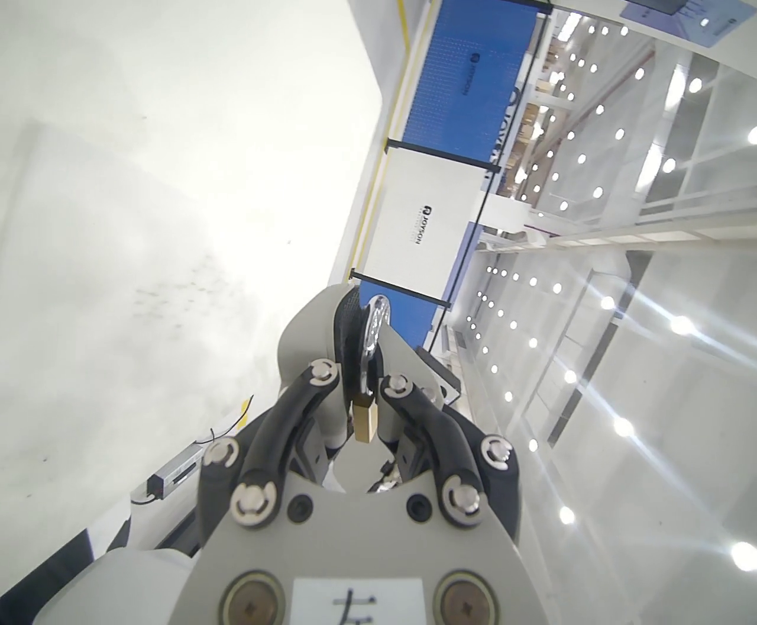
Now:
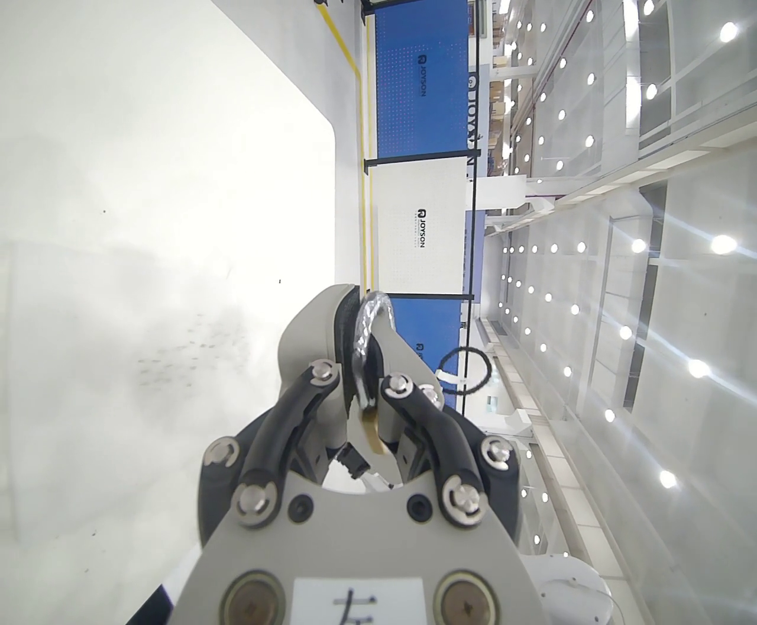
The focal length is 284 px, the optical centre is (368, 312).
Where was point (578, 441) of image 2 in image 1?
hidden
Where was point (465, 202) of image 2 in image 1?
[471, 213]
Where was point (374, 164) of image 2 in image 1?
[395, 146]
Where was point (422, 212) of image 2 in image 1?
[428, 209]
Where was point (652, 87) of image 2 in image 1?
[671, 162]
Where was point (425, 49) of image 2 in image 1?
[480, 49]
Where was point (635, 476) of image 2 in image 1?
[539, 504]
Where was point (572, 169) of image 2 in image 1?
[573, 213]
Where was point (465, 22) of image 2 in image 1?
[527, 36]
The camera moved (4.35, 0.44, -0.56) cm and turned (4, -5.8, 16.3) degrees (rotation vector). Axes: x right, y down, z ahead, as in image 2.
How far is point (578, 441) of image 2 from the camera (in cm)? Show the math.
Match in image 1: hidden, so can't triangulate
Depth by eye ≈ 488.7 cm
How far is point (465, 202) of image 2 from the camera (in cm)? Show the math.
Match in image 1: (471, 213)
Lens distortion: small
Without the rotation = (471, 213) rotated by (-4, 5.8, -16.3) degrees = (471, 202)
Disparity in x = 471 - 465 = 6 px, too small to triangulate
Depth by eye ≈ 278.8 cm
